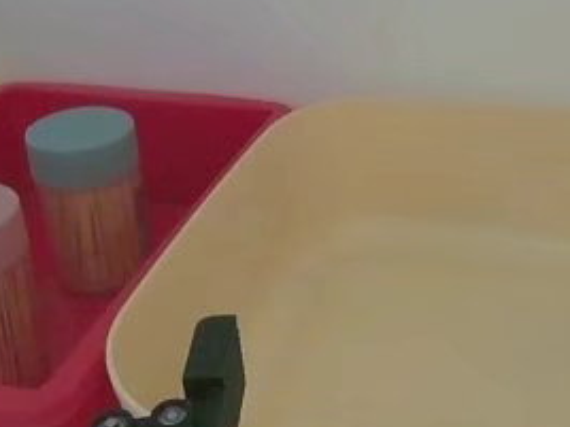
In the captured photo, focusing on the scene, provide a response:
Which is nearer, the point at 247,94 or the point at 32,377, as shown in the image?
the point at 32,377

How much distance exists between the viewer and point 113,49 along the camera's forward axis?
18.30 inches

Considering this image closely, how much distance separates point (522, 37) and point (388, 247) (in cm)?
11.8

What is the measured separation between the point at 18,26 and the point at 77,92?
0.056 m

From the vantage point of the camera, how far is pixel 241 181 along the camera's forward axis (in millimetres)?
341

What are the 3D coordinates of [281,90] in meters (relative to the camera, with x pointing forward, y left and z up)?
(0.435, 0.001, 0.064)

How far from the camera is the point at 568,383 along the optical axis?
0.316 metres

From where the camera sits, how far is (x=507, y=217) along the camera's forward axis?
1.275 ft

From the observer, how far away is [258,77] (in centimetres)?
43.7

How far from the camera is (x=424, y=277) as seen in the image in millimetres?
382

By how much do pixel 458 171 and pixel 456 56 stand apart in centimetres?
5.4

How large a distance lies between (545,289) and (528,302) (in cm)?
1.2

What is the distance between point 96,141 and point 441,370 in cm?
18.0

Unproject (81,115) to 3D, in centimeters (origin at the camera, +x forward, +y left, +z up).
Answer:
(40.4, 9.5, 4.7)

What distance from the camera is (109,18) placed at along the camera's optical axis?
45.4cm

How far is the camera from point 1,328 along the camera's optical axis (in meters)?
0.340

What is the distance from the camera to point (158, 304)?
0.261m

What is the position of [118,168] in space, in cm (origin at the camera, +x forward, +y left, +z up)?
(38.8, 7.4, 2.1)

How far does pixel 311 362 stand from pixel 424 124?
12.1 centimetres
